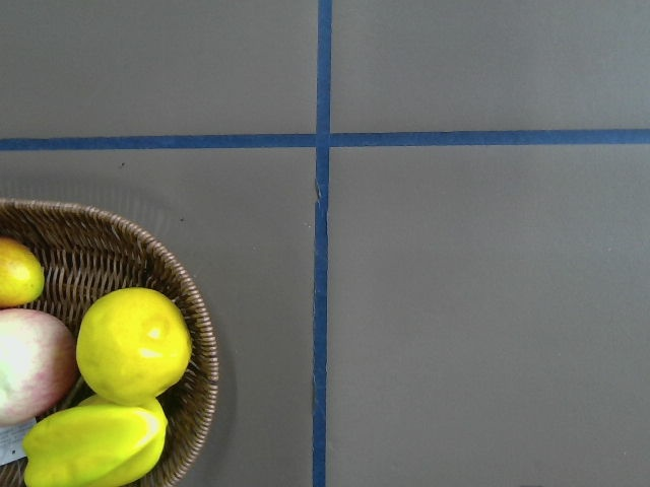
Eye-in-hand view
How far back from the lens is pixel (257, 417)? I need it in centimetres. Just the number.
=> 36.3
Looking at this photo, what's the depth of pixel (263, 441)? I need it in centimetres. Just the number.
=> 36.3
In three-dimensional space, how far apart are pixel (22, 247) and pixel (263, 441)? I need it in centimetres. Just the number.
=> 23.3
Need depth of pixel (22, 247) from the camera. I need it in centimetres. Just the number.
=> 34.8
